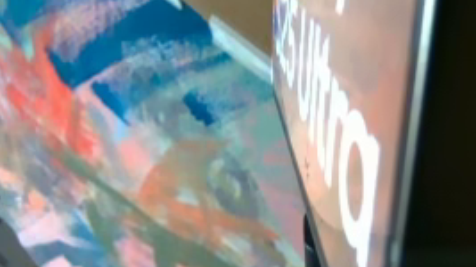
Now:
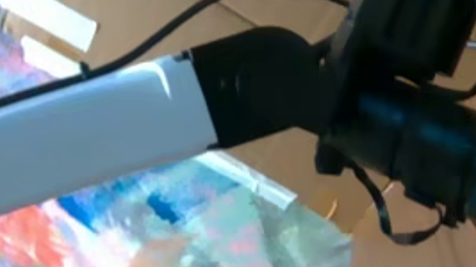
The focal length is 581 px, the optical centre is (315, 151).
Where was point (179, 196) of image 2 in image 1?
[217, 98]
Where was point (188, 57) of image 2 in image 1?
moved
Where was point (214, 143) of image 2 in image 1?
moved
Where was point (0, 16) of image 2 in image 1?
out of view
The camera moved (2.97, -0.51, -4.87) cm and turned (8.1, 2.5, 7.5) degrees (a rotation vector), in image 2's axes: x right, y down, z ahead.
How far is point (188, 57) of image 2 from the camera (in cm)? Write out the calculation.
In image 1: it moved, so can't triangulate
Estimated depth ≈ 29.6 cm
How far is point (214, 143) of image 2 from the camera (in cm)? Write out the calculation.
In image 1: it moved, so can't triangulate
Estimated depth ≈ 30.4 cm
